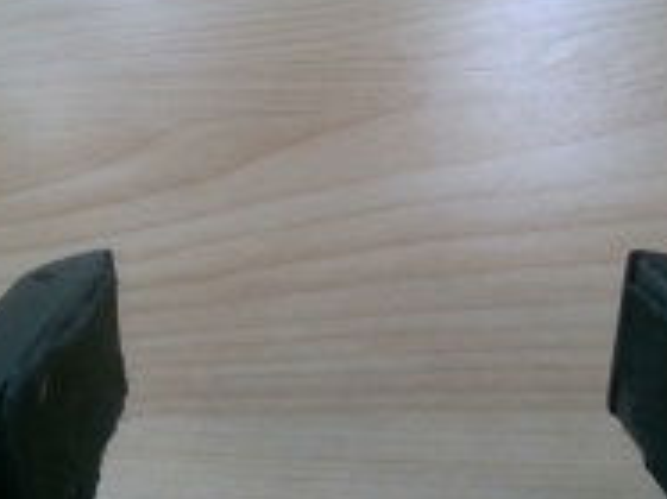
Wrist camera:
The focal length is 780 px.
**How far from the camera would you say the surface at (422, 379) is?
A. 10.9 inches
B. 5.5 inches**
B

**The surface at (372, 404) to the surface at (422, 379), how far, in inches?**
0.4 inches

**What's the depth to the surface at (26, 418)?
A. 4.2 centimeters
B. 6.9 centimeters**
B

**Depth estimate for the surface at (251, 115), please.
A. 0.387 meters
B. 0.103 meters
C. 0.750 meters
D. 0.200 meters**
D

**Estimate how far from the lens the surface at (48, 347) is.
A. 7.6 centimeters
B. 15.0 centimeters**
A

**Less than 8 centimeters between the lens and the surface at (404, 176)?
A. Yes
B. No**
B

